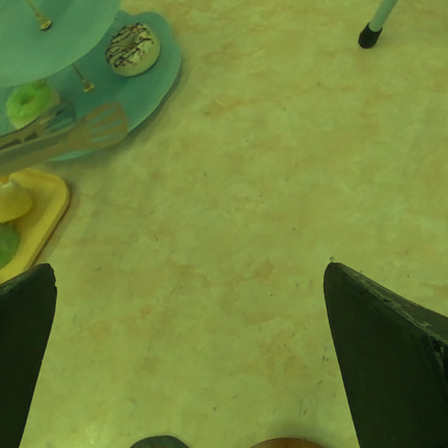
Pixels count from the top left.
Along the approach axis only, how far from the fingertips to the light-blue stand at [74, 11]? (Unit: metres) 0.403 m.
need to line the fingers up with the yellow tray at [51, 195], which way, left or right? Left.
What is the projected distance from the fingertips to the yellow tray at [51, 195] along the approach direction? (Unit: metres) 0.260 m.
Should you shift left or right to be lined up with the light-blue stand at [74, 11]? Left.
